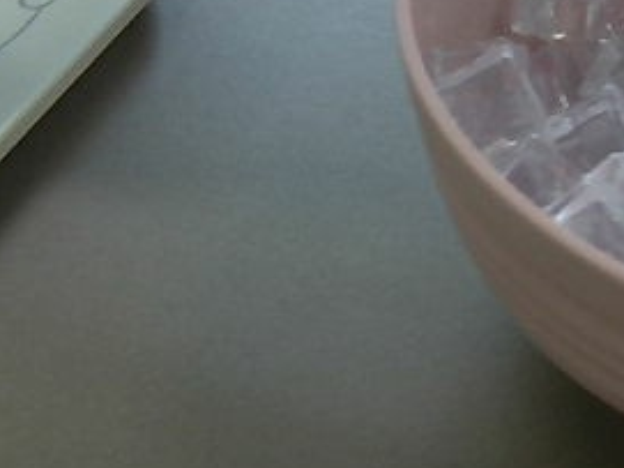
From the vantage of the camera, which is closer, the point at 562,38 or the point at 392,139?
the point at 562,38

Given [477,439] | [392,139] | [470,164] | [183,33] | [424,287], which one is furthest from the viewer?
[183,33]

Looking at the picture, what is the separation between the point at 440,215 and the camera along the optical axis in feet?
1.027

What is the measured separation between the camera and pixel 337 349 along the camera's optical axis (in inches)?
11.08

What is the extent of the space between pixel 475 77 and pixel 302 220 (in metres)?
0.084

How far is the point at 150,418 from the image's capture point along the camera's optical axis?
0.886 ft

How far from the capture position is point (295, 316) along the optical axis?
29.0 cm

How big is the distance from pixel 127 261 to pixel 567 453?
0.132 m

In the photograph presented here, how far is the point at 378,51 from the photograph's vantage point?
1.213 ft

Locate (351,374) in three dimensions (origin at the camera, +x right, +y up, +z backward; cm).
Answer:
(1.0, -3.6, -27.6)

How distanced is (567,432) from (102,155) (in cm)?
16.7

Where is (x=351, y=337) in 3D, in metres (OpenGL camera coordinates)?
(0.010, -0.027, -0.284)

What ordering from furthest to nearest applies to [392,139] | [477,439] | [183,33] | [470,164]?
[183,33], [392,139], [477,439], [470,164]

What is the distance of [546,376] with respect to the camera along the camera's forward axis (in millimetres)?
269

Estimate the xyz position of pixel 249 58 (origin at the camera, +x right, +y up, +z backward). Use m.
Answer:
(-0.021, 0.059, -0.370)

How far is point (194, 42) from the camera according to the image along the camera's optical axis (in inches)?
14.86

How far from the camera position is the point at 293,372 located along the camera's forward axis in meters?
0.277

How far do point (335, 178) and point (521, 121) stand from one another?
87 mm

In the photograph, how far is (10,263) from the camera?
31.0cm

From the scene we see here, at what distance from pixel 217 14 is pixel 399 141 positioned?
93 mm

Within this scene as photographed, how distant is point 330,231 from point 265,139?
0.046m

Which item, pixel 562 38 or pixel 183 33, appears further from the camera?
pixel 183 33

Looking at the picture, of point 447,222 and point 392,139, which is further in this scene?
point 392,139
